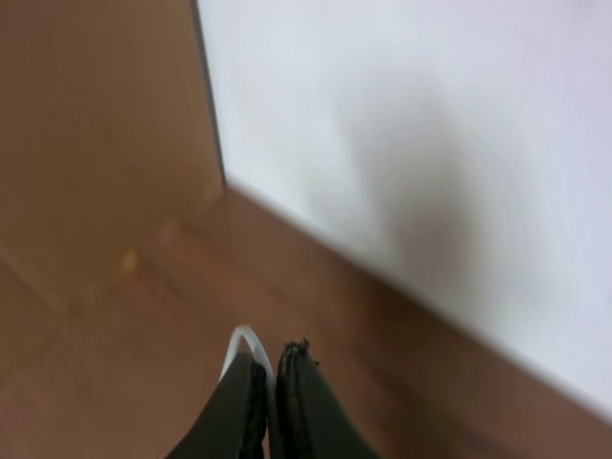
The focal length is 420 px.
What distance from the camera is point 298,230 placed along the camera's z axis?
0.449 m

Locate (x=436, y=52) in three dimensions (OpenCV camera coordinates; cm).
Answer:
(7.4, -10.1, 24.3)

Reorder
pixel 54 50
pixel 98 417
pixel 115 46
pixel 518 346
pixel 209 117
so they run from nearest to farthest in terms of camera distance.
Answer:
pixel 54 50 < pixel 115 46 < pixel 98 417 < pixel 518 346 < pixel 209 117

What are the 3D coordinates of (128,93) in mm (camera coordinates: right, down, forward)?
(-141, -107, 316)

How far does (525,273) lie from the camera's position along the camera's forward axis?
31.4 centimetres

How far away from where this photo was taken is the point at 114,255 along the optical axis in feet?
1.292

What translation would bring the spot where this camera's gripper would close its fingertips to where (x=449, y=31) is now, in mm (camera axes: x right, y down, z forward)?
(86, -142, 136)

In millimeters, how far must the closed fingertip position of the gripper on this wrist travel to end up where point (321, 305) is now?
311

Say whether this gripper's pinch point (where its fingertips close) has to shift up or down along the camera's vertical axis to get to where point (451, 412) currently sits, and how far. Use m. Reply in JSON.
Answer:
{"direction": "down", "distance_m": 0.119}

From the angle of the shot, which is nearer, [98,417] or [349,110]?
[349,110]

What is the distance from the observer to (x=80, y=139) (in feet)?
0.988

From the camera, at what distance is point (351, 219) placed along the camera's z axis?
1.313ft

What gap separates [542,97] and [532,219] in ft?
0.284

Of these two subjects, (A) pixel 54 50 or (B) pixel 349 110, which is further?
(B) pixel 349 110

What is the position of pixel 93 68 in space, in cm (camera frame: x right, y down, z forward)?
(-15.1, -11.5, 28.1)

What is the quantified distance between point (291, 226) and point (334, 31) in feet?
0.730

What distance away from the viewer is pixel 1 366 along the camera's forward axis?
1.120 ft

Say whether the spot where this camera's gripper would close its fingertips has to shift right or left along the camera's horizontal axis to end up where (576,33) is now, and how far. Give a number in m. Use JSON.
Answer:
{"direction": "right", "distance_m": 0.133}

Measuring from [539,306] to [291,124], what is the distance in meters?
0.244

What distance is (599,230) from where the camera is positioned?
25.8 cm

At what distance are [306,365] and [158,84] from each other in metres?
0.317

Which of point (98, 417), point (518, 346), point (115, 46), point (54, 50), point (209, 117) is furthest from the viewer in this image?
point (209, 117)

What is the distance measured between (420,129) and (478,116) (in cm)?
4.0

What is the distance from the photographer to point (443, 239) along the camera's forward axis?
0.345 meters

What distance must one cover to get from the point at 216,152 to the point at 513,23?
308 millimetres

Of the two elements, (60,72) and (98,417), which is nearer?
(60,72)

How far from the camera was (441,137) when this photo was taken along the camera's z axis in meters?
0.279
